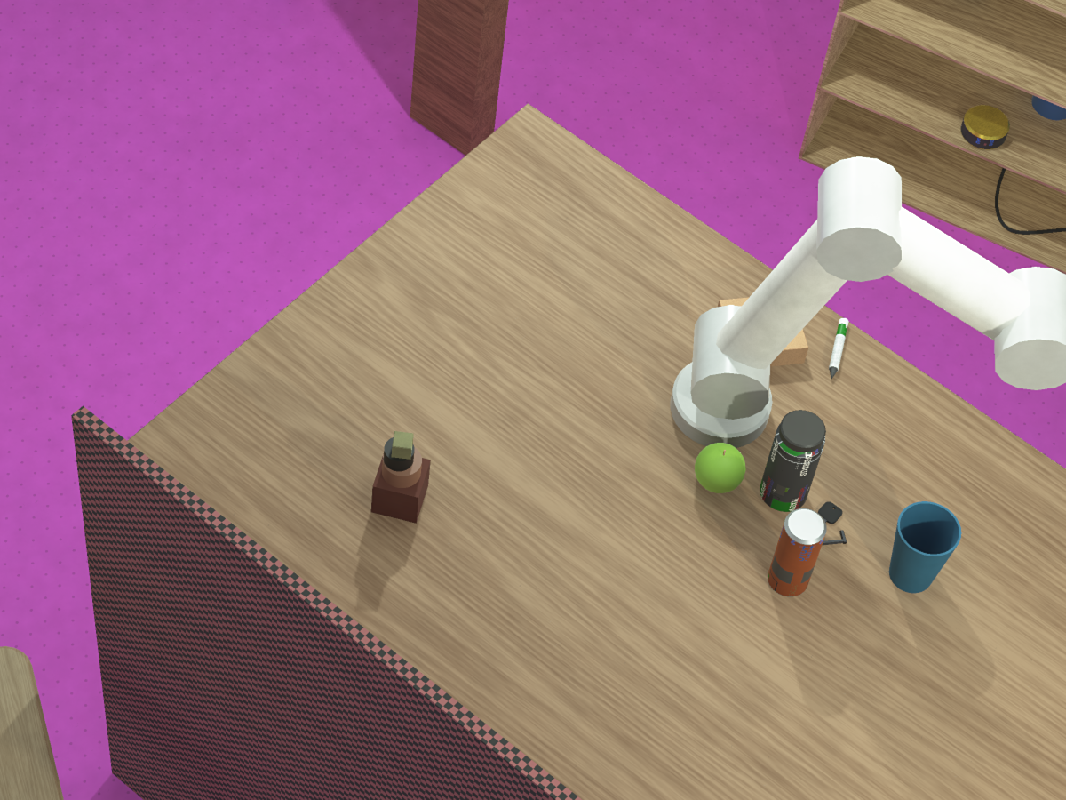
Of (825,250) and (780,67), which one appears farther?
(780,67)

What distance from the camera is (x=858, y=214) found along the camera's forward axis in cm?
287.9

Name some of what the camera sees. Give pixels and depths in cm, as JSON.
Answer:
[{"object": "block", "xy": [402, 444], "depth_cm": 303.9}, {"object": "cup", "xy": [922, 545], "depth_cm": 314.7}]

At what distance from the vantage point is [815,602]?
122.75 inches

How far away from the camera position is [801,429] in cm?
308.4

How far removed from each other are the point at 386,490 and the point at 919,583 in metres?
0.688

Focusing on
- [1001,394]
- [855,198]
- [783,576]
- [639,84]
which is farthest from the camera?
[639,84]

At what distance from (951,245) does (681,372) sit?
48.2cm

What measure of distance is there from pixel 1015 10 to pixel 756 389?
5.107ft

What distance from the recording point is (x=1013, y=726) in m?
3.038

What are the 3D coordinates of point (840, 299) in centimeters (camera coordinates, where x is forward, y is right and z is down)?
(450.3, 56.7, -18.6)

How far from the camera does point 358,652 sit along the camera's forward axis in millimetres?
2896

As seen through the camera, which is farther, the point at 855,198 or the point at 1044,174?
the point at 1044,174

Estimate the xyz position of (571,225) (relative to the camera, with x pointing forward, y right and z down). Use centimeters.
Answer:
(344.3, 5.4, -24.6)

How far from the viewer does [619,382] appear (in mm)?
3292

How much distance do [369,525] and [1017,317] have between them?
854 millimetres

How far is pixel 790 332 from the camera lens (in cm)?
307.0

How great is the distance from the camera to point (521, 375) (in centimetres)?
328.4
